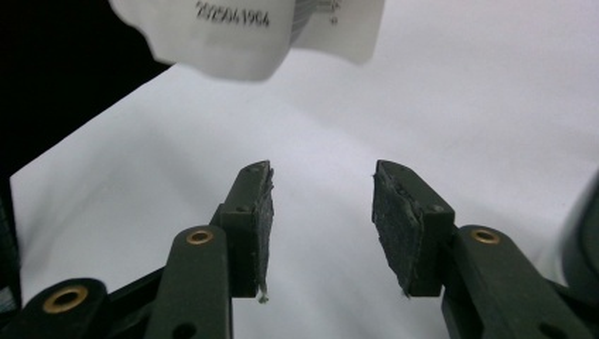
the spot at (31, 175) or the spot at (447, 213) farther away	the spot at (31, 175)
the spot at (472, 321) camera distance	6.3 centimetres
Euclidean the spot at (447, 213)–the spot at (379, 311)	9.4 centimetres
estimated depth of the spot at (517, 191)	16.1 centimetres
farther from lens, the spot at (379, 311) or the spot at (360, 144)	the spot at (360, 144)
